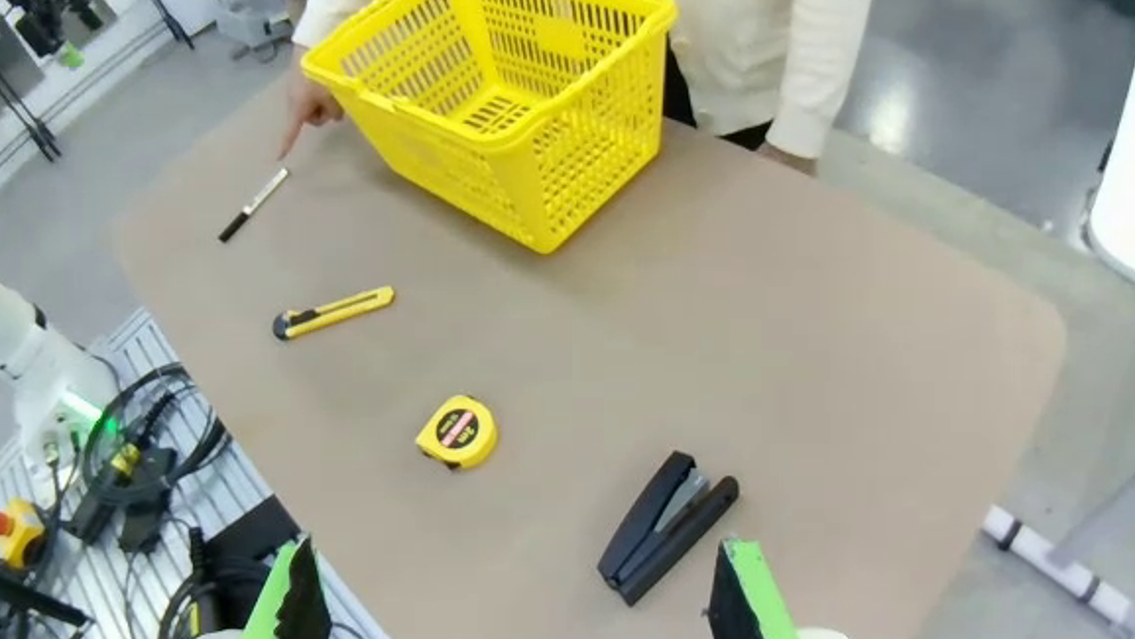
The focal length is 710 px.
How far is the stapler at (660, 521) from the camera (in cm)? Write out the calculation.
Real size ~ 5.1 cm
Opposite edges: (637, 499), (687, 547)
Size in pixels = sqrt((687 - 637)**2 + (547 - 499)**2) = 69 px
Distance = focal length * real size / size in pixels = 710 * 5.1 / 69 = 52.5 cm
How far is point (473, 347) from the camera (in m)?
0.680
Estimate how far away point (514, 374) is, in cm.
64.8
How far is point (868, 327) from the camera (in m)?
0.572
